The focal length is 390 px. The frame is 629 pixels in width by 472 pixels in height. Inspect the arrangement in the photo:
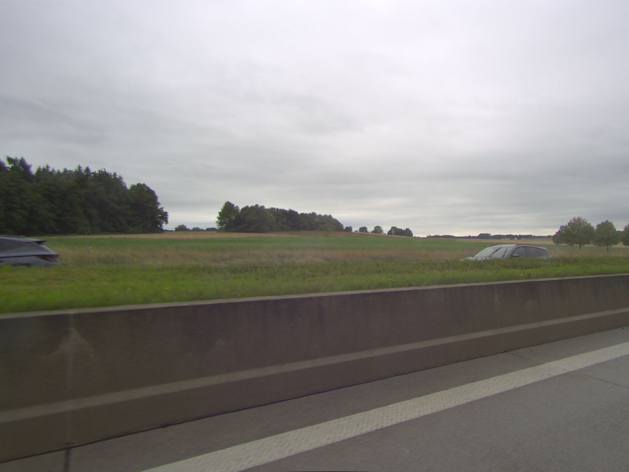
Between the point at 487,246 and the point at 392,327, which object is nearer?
the point at 392,327

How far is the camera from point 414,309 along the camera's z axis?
4604mm

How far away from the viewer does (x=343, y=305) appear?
13.3 ft

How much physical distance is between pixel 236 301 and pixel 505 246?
150 feet

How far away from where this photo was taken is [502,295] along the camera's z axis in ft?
17.8

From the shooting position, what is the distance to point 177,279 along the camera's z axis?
507 cm

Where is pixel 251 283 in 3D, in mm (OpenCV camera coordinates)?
(-753, 537, 4647)

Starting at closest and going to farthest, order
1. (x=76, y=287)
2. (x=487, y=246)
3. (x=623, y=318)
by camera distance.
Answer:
(x=76, y=287) → (x=623, y=318) → (x=487, y=246)

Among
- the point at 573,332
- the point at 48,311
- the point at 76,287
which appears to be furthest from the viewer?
the point at 573,332

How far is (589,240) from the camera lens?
72.4 m

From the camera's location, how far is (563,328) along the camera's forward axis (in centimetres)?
603

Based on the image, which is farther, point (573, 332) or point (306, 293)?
point (573, 332)

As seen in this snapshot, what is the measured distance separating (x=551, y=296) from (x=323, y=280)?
151 inches

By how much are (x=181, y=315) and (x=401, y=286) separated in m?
2.69

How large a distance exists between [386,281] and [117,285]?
10.3 ft

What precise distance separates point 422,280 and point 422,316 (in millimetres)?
569

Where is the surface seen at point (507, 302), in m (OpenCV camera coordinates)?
(2.82, 0.93, 5.53)

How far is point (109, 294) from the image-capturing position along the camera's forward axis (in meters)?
3.70

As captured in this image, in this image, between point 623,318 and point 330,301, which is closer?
point 330,301

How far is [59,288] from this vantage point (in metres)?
4.08

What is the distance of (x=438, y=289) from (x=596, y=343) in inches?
111

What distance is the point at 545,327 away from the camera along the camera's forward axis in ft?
19.0

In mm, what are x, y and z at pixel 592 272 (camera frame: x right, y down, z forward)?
(5263, 666, 7090)
